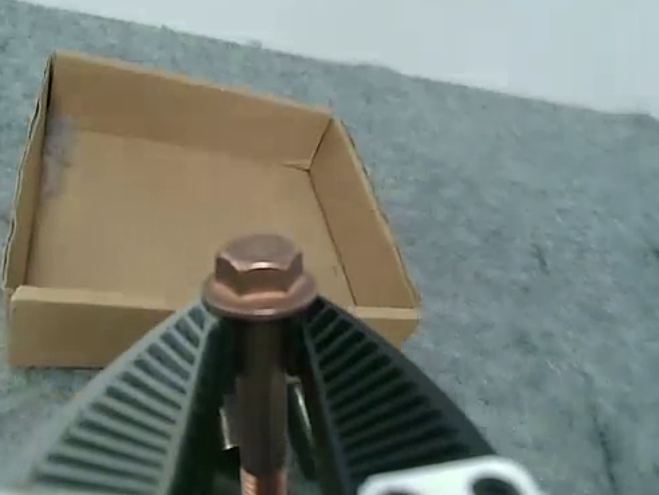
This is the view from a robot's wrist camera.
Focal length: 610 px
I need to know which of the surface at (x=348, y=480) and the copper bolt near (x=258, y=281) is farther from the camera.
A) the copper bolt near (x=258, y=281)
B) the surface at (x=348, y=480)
A
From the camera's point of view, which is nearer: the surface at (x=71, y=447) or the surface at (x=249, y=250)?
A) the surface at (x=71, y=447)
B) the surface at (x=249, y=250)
A
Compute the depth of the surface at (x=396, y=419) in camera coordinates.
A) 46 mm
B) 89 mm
B
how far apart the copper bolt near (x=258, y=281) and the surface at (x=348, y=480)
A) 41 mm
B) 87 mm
A
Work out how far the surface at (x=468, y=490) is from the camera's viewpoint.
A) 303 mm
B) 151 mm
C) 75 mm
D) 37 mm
C
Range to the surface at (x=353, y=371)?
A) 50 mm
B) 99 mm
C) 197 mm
B
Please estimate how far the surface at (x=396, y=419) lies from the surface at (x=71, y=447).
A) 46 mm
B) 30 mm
A
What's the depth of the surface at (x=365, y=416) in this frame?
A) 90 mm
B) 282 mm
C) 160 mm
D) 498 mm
A
